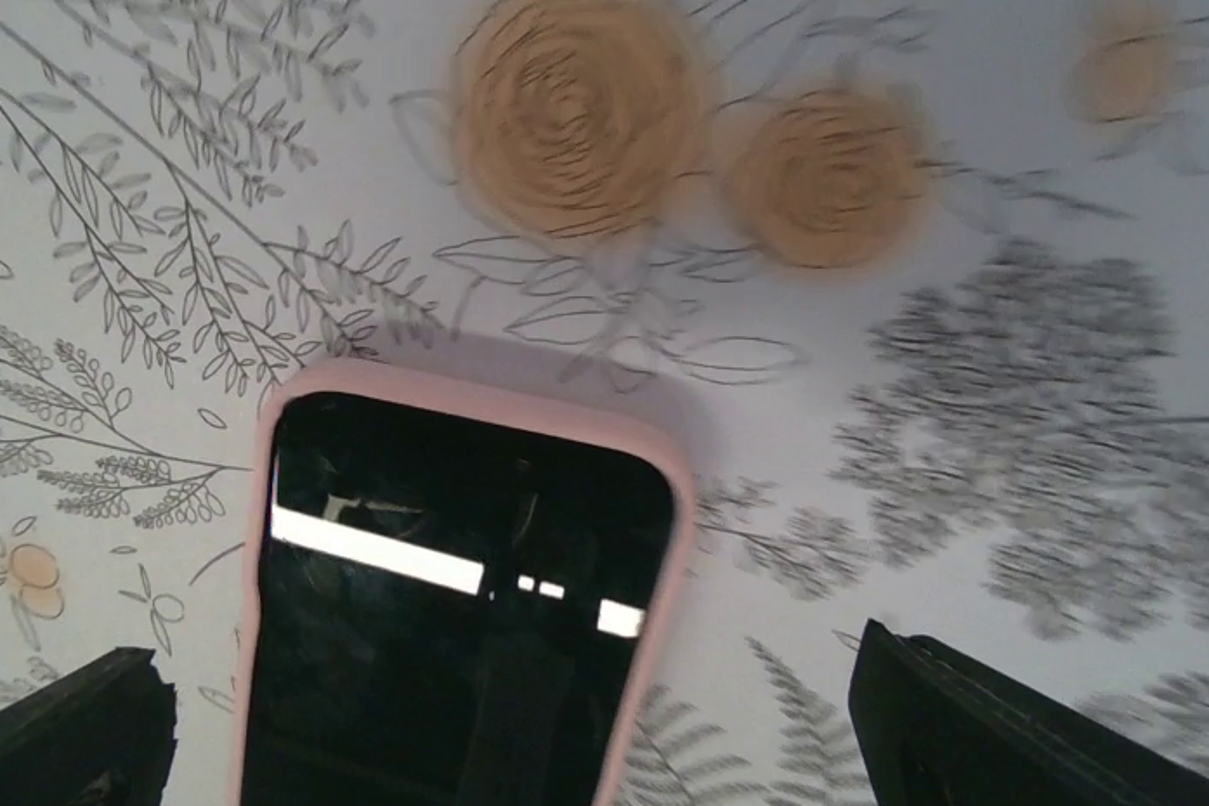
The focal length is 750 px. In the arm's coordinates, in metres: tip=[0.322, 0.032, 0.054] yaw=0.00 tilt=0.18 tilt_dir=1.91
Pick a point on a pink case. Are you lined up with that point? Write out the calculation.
Pink case: at (372, 380)
Going straight down, the gripper lands at: (540, 564)
Error right in the picture ≈ -0.027 m
Error up in the picture ≈ 0.032 m
Picture right, in the arm's axes = (cos(yaw), sin(yaw)) = (cos(0.00), sin(0.00)) = (1.000, 0.000)
Picture up, in the arm's axes = (-sin(yaw), cos(yaw)) = (0.000, 1.000)
Move = error right · picture right + error up · picture up = -0.027 · (1.000, 0.000) + 0.032 · (0.000, 1.000) = (-0.027, 0.032) m
Goal = tip + move = (0.322, 0.032) + (-0.027, 0.032) = (0.295, 0.064) m
Distance to move = √((-0.027)² + 0.032²) = 0.042 m
Lined up (within 0.02 m)? 0.042 ≥ 0.02, so no
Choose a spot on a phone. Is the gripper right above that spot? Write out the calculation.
Phone: at (469, 546)
Going straight down, the gripper lands at: (540, 564)
Error right in the picture ≈ -0.012 m
Error up in the picture ≈ 0.003 m
Picture right, in the arm's axes = (cos(yaw), sin(yaw)) = (cos(0.00), sin(0.00)) = (1.000, 0.000)
Picture up, in the arm's axes = (-sin(yaw), cos(yaw)) = (0.000, 1.000)
Move = error right · picture right + error up · picture up = -0.012 · (1.000, 0.000) + 0.003 · (0.000, 1.000) = (-0.012, 0.003) m
Goal = tip + move = (0.322, 0.032) + (-0.012, 0.003) = (0.310, 0.035) m
Distance to move = √((-0.012)² + 0.003²) = 0.012 m
Lined up (within 0.02 m)? 0.012 < 0.02, so yes
